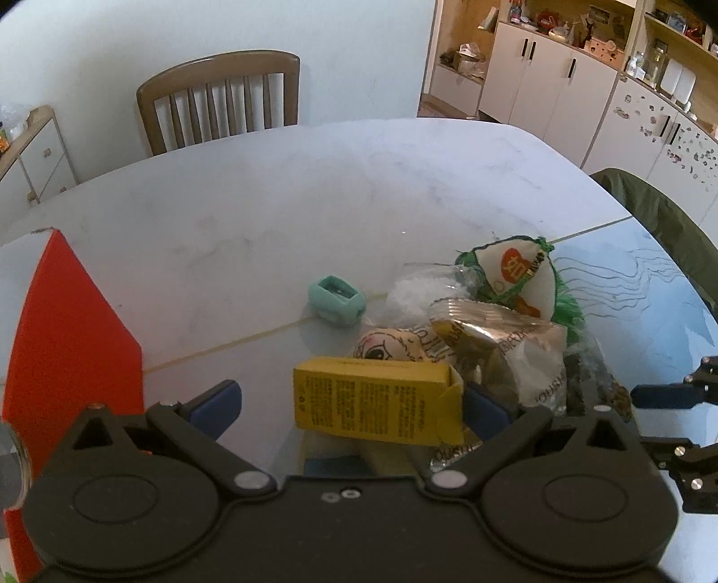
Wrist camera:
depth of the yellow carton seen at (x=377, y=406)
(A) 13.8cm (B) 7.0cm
(A)
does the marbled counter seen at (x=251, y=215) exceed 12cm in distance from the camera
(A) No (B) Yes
(B)
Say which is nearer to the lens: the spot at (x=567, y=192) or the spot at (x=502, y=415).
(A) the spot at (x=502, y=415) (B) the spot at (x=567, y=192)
(A)
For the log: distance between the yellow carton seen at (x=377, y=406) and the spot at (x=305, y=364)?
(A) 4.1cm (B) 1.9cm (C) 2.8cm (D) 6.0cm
(A)
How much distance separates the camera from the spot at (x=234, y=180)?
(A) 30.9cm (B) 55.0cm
(A)
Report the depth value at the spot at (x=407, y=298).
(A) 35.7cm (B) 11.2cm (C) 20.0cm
(C)
